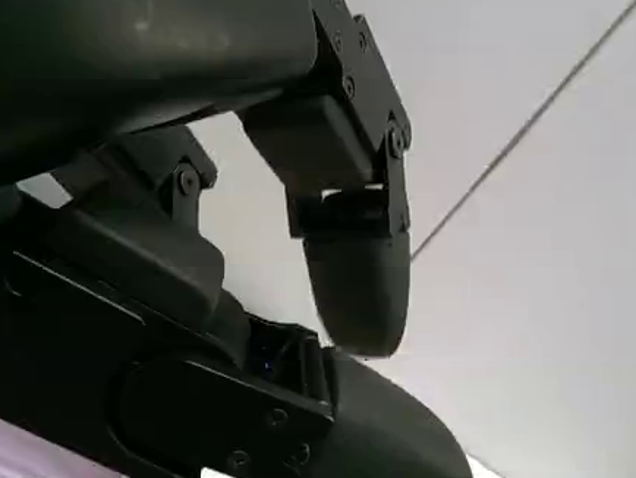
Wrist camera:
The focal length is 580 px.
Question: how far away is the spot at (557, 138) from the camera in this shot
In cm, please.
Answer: 37.9 centimetres

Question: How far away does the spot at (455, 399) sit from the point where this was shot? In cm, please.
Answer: 48.6 centimetres

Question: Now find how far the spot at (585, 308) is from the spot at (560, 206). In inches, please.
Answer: 3.4 inches

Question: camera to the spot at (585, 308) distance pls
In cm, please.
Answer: 42.8 centimetres

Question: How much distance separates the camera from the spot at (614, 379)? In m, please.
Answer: 0.450 metres

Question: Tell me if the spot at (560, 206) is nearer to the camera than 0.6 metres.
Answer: Yep

